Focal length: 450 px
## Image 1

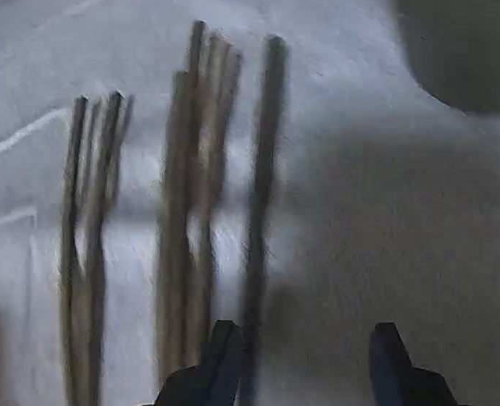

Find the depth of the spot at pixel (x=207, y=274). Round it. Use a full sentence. The camera sees the spot at pixel (x=207, y=274) at a depth of 17 cm.
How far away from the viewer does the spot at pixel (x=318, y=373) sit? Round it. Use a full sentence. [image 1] The spot at pixel (x=318, y=373) appears at a camera distance of 14 cm.
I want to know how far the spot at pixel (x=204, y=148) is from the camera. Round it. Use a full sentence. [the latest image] The spot at pixel (x=204, y=148) appears at a camera distance of 20 cm.
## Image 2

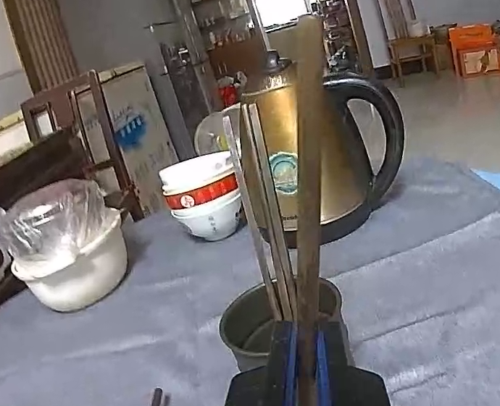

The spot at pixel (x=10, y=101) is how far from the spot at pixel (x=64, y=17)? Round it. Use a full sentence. As the crow flies, the spot at pixel (x=64, y=17) to the spot at pixel (x=10, y=101) is 94 cm.
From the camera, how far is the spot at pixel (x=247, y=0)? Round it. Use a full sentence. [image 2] The spot at pixel (x=247, y=0) lies at roughly 437 cm from the camera.
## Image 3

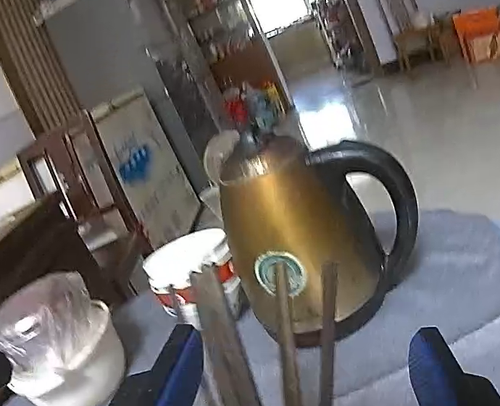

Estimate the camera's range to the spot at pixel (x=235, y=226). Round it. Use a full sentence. The camera's distance to the spot at pixel (x=235, y=226) comes out to 45 cm.
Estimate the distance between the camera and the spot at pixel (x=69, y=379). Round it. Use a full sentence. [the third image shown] The spot at pixel (x=69, y=379) lies at roughly 47 cm from the camera.
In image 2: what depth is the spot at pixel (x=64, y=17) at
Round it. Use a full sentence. Measured from the camera, the spot at pixel (x=64, y=17) is 277 cm away.
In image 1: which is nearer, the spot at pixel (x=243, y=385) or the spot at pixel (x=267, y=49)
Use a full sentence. From the camera's viewpoint, the closer of the spot at pixel (x=243, y=385) and the spot at pixel (x=267, y=49) is the spot at pixel (x=243, y=385).
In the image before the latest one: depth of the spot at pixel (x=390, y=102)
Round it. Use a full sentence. Seen from the camera, the spot at pixel (x=390, y=102) lies at a depth of 50 cm.
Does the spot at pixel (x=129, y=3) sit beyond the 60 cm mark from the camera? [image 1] No.
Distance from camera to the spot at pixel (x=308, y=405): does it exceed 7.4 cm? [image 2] Yes.
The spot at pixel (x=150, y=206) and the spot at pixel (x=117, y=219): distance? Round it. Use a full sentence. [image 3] The distance of the spot at pixel (x=150, y=206) from the spot at pixel (x=117, y=219) is about 54 cm.
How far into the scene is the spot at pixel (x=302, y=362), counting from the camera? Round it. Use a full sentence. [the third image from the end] The distance from the camera to the spot at pixel (x=302, y=362) is 15 cm.
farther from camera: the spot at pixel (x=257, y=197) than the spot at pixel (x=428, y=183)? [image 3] No.
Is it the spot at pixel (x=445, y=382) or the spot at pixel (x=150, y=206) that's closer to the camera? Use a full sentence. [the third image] Of the spot at pixel (x=445, y=382) and the spot at pixel (x=150, y=206), the lower depth value goes to the spot at pixel (x=445, y=382).
